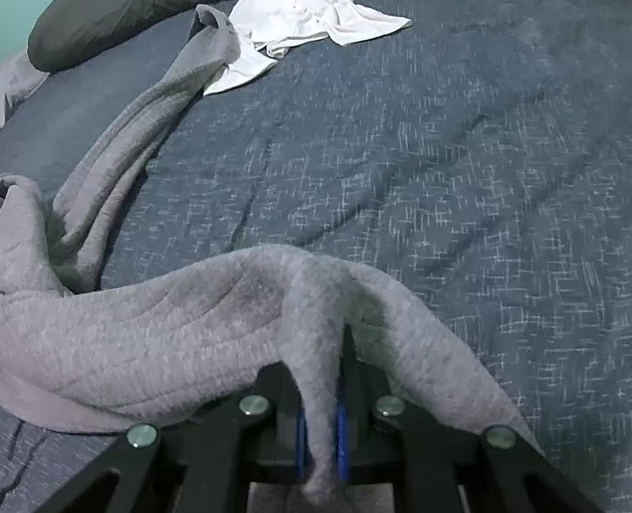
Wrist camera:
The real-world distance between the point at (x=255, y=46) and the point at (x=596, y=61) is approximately 47.4 centimetres.
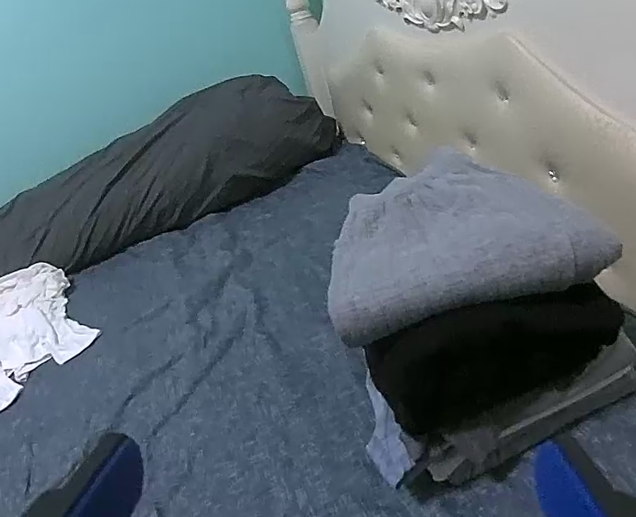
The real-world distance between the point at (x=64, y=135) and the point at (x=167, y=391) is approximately 94.7 centimetres.
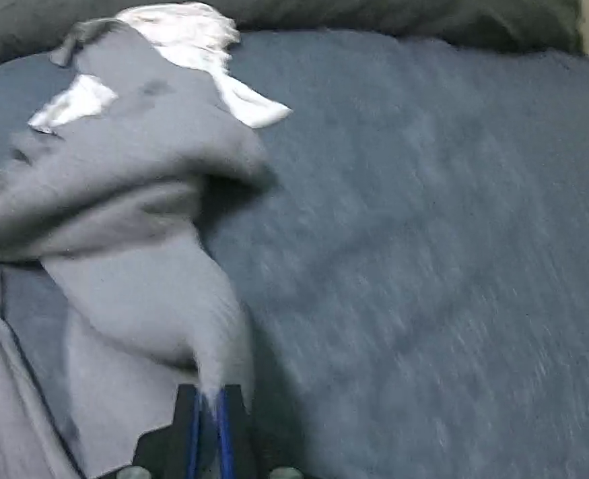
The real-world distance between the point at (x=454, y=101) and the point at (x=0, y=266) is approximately 59.8 centimetres.
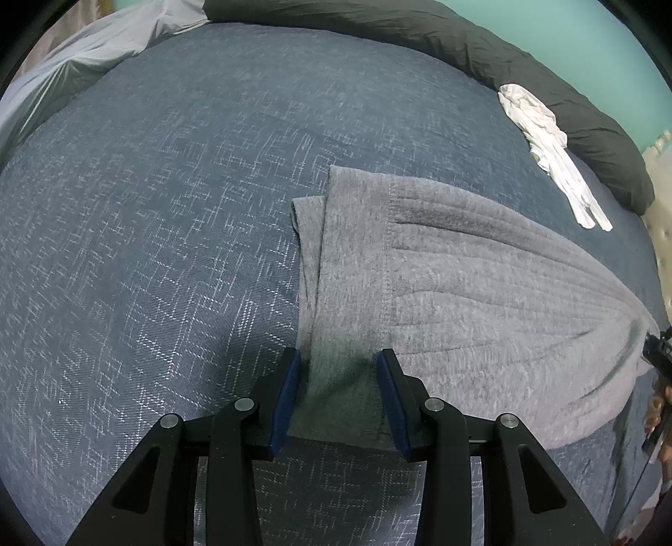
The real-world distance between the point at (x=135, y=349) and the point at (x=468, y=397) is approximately 18.7 centimetres.
